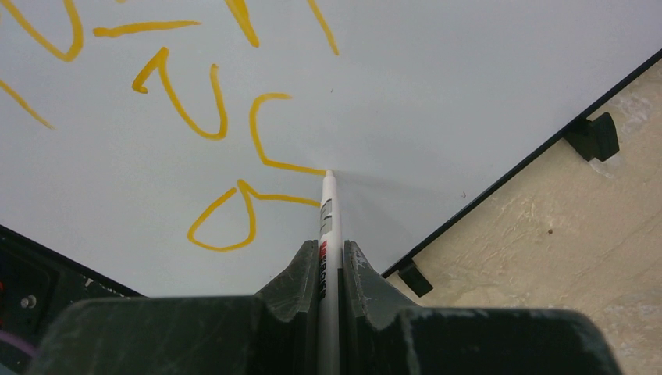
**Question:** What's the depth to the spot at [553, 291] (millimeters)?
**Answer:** That's 240 mm.

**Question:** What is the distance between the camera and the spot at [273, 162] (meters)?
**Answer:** The spot at [273, 162] sits about 0.188 m away.

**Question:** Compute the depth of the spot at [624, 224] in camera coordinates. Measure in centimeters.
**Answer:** Maybe 23.0 cm.

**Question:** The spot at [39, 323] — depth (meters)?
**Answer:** Somewhere near 0.350 m.

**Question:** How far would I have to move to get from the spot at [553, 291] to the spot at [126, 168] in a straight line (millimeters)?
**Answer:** Roughly 284 mm in a straight line.

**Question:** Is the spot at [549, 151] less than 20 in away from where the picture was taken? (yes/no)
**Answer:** yes

